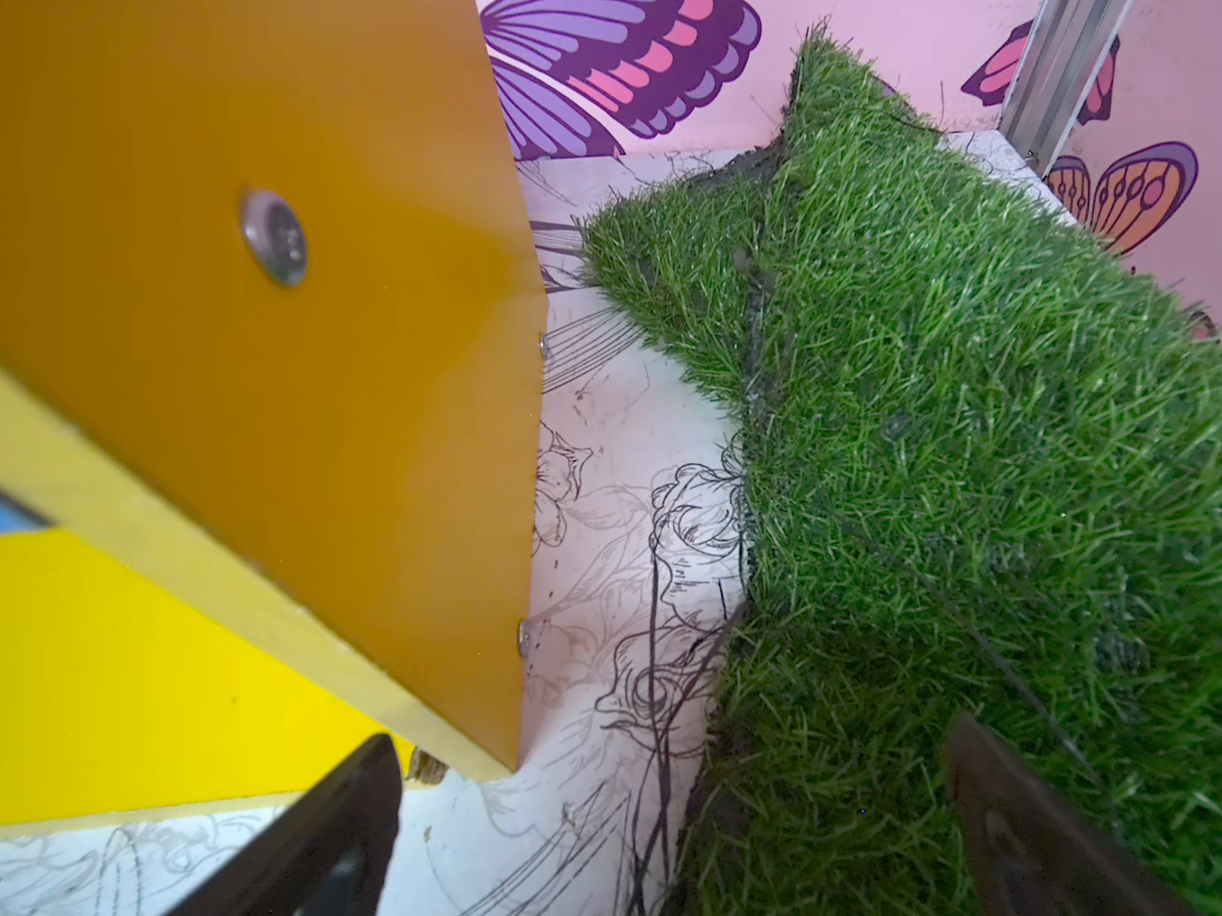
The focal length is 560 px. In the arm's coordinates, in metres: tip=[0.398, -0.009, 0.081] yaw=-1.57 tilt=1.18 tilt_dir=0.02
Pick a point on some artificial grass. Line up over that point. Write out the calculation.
Artificial grass: pixel (1027, 467)
Spot straight below the gripper: (685, 832)
Offset right in the picture ≈ 0.087 m
Offset up in the picture ≈ 0.066 m
Picture right, in the arm's axes = (cos(yaw), sin(yaw)) = (cos(-1.57), sin(-1.57)) = (0.001, -1.000)
Picture up, in the arm's axes = (-sin(yaw), cos(yaw)) = (1.000, 0.001)
Move = offset right * picture right + offset up * picture up = 0.087 * (0.001, -1.000) + 0.066 * (1.000, 0.001) = (0.066, -0.087) m
Target = tip + move = (0.398, -0.009) + (0.066, -0.087) = (0.464, -0.096) m
Length of the move = sqrt(0.066^2 + (-0.087)^2) = 0.109 m
Already lined up (within 0.02 m)? 0.109 >= 0.02, so no
